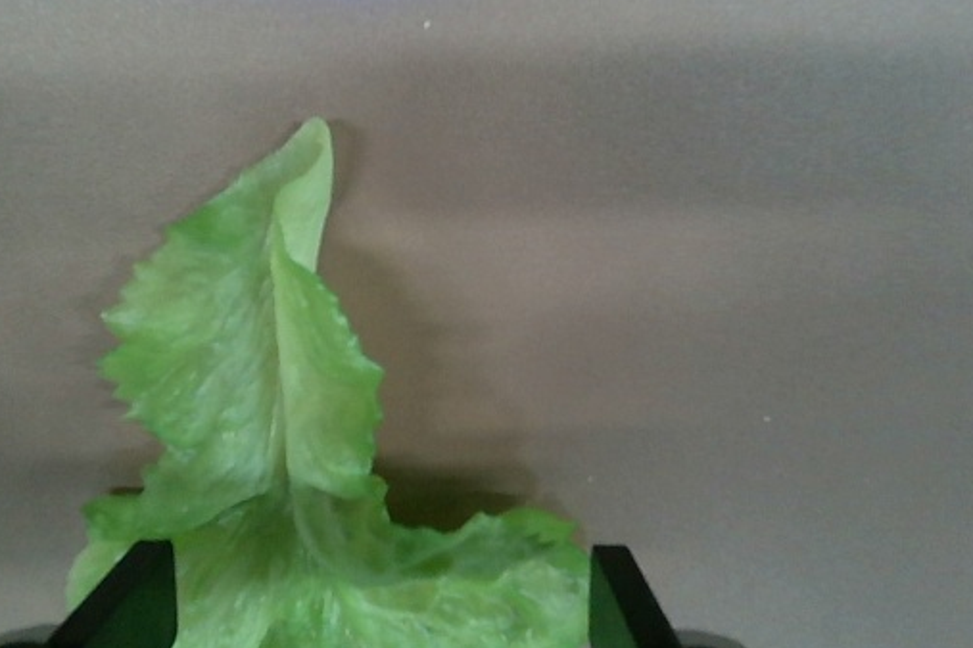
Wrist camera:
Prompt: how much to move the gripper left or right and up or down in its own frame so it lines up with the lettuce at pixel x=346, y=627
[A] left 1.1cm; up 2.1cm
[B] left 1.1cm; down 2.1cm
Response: B

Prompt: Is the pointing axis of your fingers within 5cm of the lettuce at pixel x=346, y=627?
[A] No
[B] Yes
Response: B

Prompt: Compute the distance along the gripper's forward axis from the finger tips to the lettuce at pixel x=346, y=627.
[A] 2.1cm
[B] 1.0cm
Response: B

